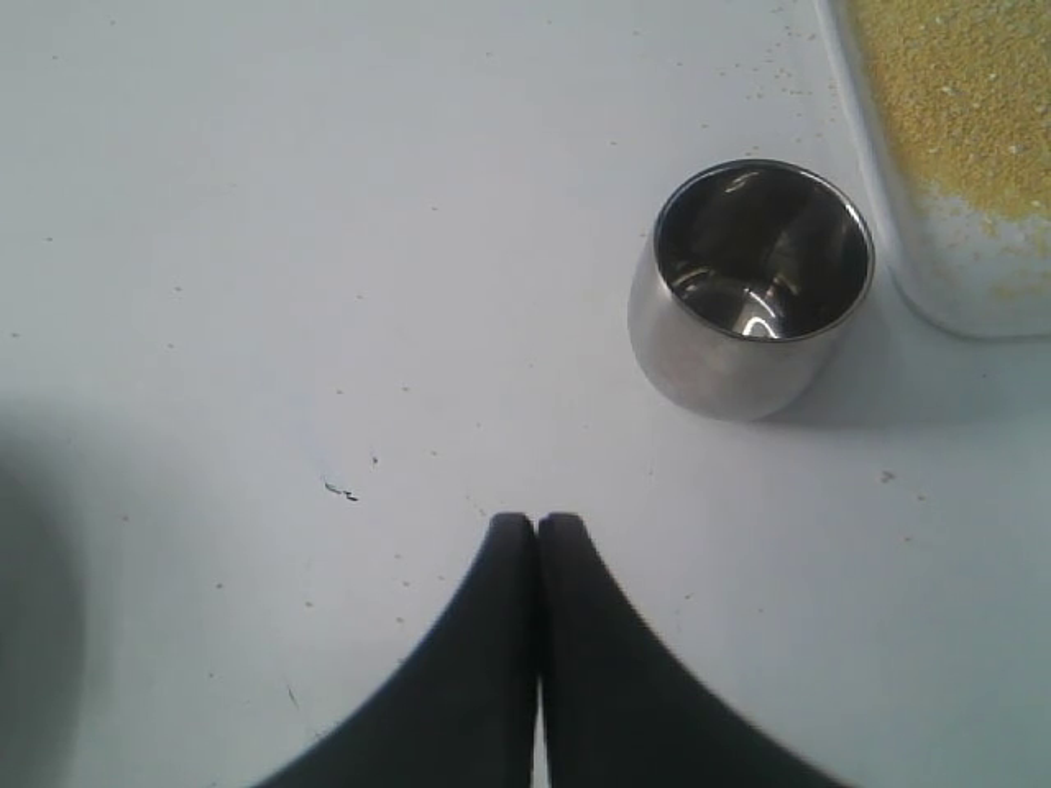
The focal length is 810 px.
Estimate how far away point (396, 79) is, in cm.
38.6
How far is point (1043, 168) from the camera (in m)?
0.35
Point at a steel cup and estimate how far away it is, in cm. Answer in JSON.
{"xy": [731, 352], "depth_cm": 24.9}
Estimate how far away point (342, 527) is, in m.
0.29
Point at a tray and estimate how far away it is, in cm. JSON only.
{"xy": [945, 288], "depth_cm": 32.9}
